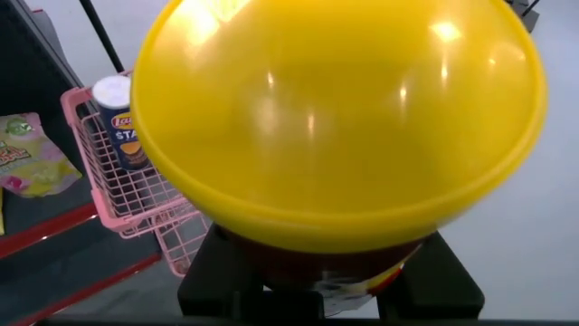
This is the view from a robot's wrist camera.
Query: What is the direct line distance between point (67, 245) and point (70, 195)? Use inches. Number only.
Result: 16.7
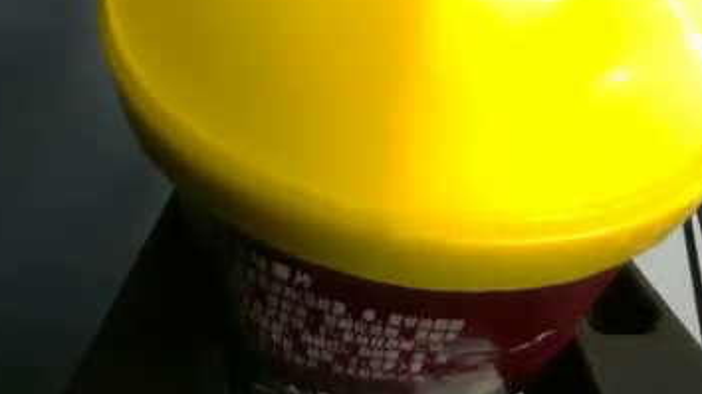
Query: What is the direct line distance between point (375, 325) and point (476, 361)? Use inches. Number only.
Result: 0.6
